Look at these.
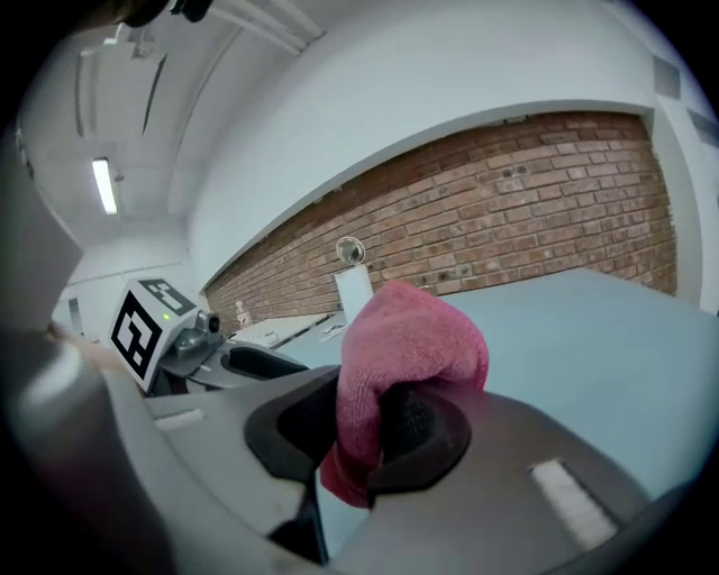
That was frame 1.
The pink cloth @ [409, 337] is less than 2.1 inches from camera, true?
No.
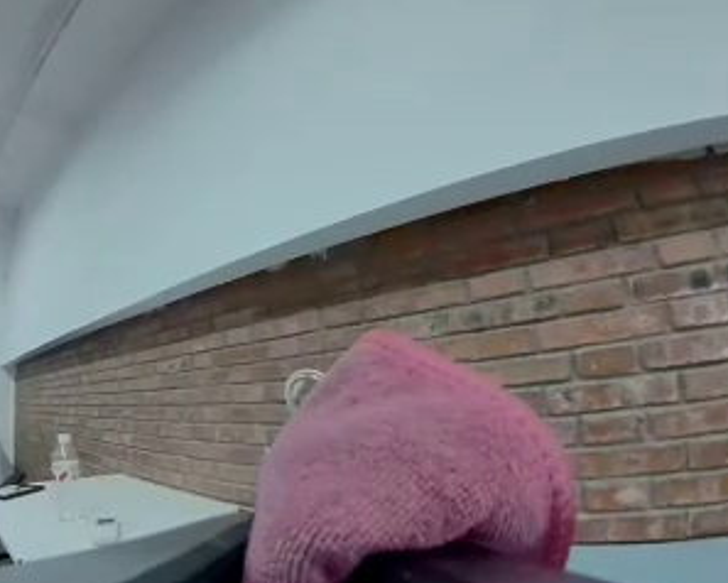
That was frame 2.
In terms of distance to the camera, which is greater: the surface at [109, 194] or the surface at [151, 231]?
The surface at [109, 194].
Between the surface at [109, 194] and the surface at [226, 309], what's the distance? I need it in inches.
42.0 inches.
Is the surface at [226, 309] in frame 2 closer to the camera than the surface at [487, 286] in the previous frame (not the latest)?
No.
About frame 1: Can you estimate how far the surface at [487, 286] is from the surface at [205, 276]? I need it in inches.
133.0 inches.
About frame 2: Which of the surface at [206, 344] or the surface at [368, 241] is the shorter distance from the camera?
The surface at [368, 241].
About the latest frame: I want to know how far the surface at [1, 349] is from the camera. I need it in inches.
98.7 inches.
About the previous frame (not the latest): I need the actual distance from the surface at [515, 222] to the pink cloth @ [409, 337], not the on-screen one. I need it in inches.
30.5 inches.
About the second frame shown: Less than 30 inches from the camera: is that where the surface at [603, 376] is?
Yes.
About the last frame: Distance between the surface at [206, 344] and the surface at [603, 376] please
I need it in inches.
42.3 inches.
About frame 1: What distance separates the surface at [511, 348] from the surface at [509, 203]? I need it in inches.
23.7 inches.
